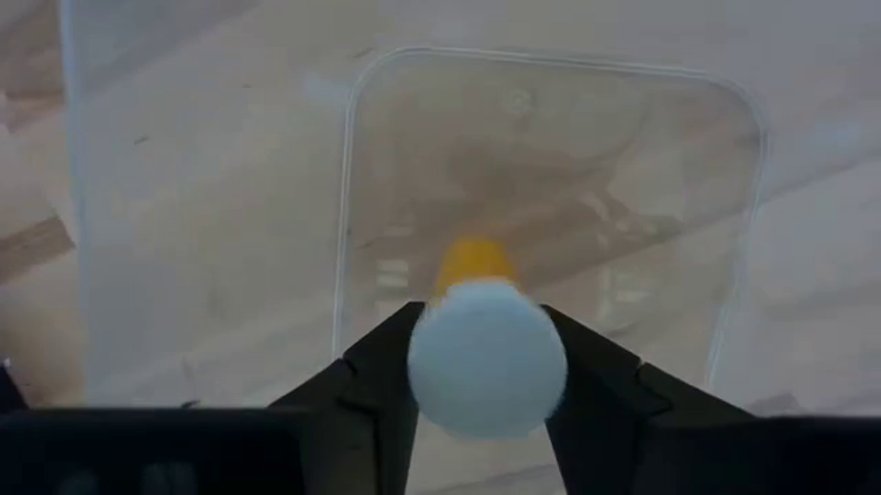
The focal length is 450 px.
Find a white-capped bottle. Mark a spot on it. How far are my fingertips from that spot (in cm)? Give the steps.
Where the fingertips would meet: at (485, 330), depth ≈ 11.0 cm
White-capped bottle: at (486, 355), depth ≈ 7.5 cm
Ahead = object depth − fingertip depth = 7.5 − 11.0 = -3.5 cm
Right of the fingertips ≈ -0.3 cm
Down from the fingertips ≈ -0.2 cm
Straight-line distance = √(ahead² + right² + down²) = √((-3.5)² + (-0.3)² + (-0.2)²) = 3.5 cm
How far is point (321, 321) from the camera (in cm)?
15.0
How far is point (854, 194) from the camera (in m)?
0.122
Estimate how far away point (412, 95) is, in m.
0.132
